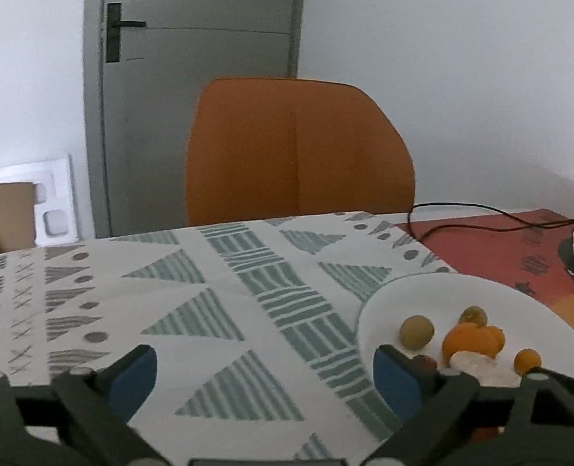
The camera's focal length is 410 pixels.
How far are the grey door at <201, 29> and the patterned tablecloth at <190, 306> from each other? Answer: 1.432 metres
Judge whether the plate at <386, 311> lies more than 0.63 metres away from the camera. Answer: no
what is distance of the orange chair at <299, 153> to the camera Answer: 0.785 metres
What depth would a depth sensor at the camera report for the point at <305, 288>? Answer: 0.370 metres
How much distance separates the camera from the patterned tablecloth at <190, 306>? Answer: 0.329 metres
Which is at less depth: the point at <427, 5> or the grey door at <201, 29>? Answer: the point at <427, 5>
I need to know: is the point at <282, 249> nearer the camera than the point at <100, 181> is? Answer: yes
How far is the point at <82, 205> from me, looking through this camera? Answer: 1.504 metres
